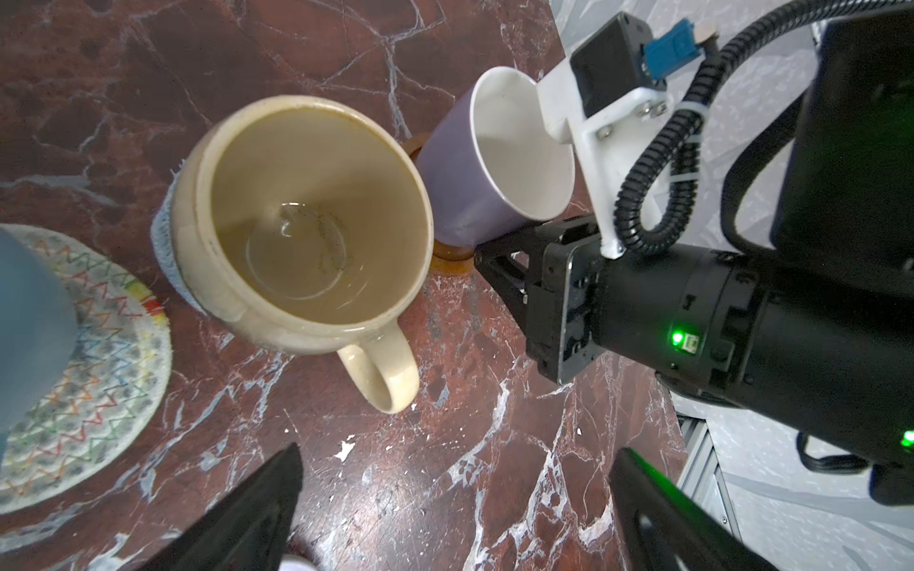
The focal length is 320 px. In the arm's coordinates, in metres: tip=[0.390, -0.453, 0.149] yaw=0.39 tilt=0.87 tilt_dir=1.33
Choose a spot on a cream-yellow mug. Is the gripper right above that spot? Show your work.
Cream-yellow mug: at (297, 218)
Spot straight below the gripper: (330, 409)
Error right in the image ~ -0.031 m
Error up in the image ~ 0.107 m
Image right, in the arm's axes = (cos(yaw), sin(yaw)) = (cos(0.39), sin(0.39)) = (0.925, 0.380)
Image up, in the arm's axes = (-sin(yaw), cos(yaw)) = (-0.380, 0.925)
Move = error right * image right + error up * image up = -0.031 * (0.925, 0.380) + 0.107 * (-0.380, 0.925) = (-0.069, 0.087) m
Target = tip + move = (0.390, -0.453) + (-0.069, 0.087) = (0.321, -0.366) m
Distance to move = sqrt((-0.069)**2 + 0.087**2) = 0.111 m
Lined up (within 0.02 m)? 0.111 >= 0.02, so no
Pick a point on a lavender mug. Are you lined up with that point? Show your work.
Lavender mug: at (459, 188)
Spot straight below the gripper: (330, 409)
Error right in the image ~ 0.044 m
Error up in the image ~ 0.119 m
Image right, in the arm's axes = (cos(yaw), sin(yaw)) = (cos(0.39), sin(0.39)) = (0.925, 0.380)
Image up, in the arm's axes = (-sin(yaw), cos(yaw)) = (-0.380, 0.925)
Move = error right * image right + error up * image up = 0.044 * (0.925, 0.380) + 0.119 * (-0.380, 0.925) = (-0.005, 0.127) m
Target = tip + move = (0.390, -0.453) + (-0.005, 0.127) = (0.385, -0.326) m
Distance to move = sqrt((-0.005)**2 + 0.127**2) = 0.127 m
Lined up (within 0.02 m)? 0.127 >= 0.02, so no
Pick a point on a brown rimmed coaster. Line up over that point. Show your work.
Brown rimmed coaster: at (447, 252)
Spot straight below the gripper: (330, 409)
Error right in the image ~ 0.077 m
Error up in the image ~ 0.103 m
Image right, in the arm's axes = (cos(yaw), sin(yaw)) = (cos(0.39), sin(0.39)) = (0.925, 0.380)
Image up, in the arm's axes = (-sin(yaw), cos(yaw)) = (-0.380, 0.925)
Move = error right * image right + error up * image up = 0.077 * (0.925, 0.380) + 0.103 * (-0.380, 0.925) = (0.032, 0.125) m
Target = tip + move = (0.390, -0.453) + (0.032, 0.125) = (0.422, -0.328) m
Distance to move = sqrt(0.032**2 + 0.125**2) = 0.129 m
Lined up before moving (within 0.02 m)? 0.129 >= 0.02, so no
